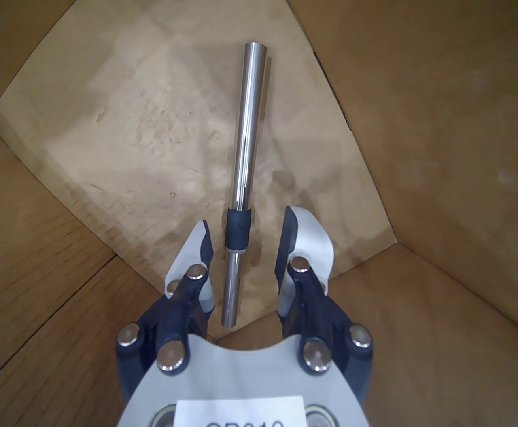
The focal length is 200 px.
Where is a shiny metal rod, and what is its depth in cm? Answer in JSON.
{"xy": [247, 133], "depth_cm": 13.5}
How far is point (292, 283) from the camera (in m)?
0.083
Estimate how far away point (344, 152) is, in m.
0.161
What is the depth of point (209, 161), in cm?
15.7
